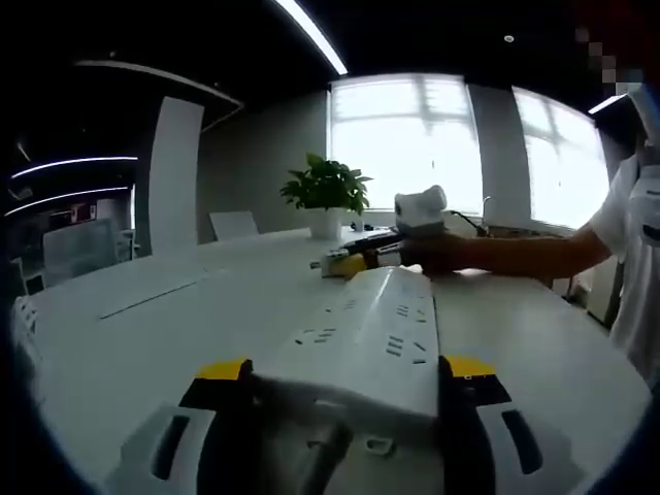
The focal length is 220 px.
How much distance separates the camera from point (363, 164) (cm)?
It's 229.6 cm away.
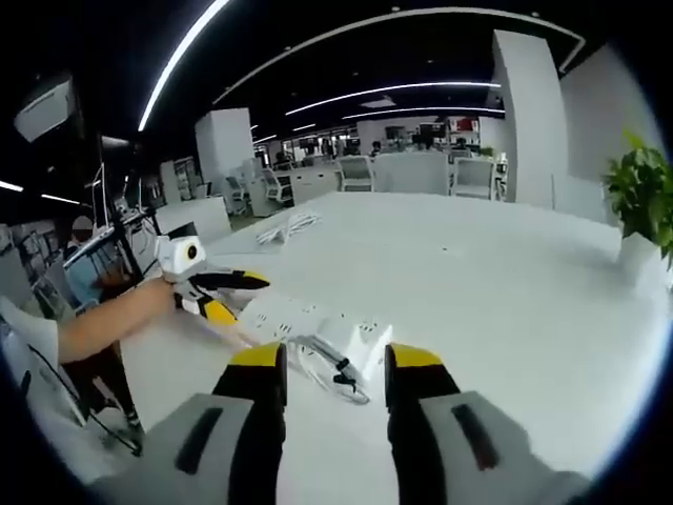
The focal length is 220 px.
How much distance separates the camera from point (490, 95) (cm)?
It's 282.4 cm away.
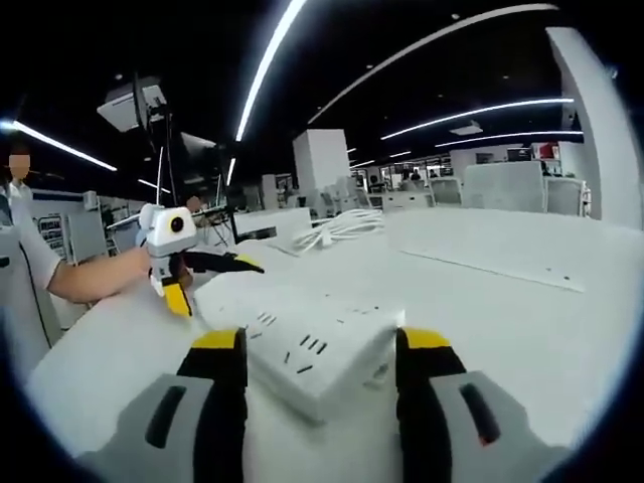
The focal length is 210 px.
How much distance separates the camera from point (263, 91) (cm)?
It's 272.9 cm away.
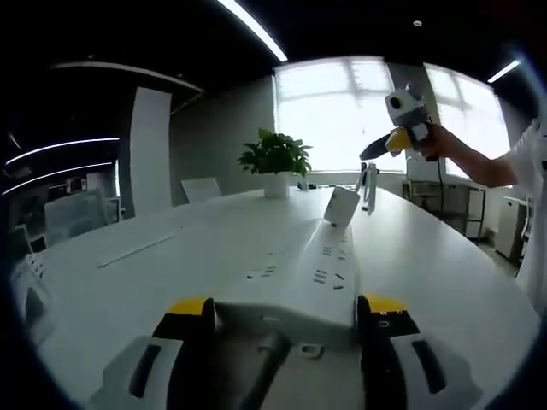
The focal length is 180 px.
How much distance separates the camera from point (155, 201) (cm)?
It's 212.3 cm away.
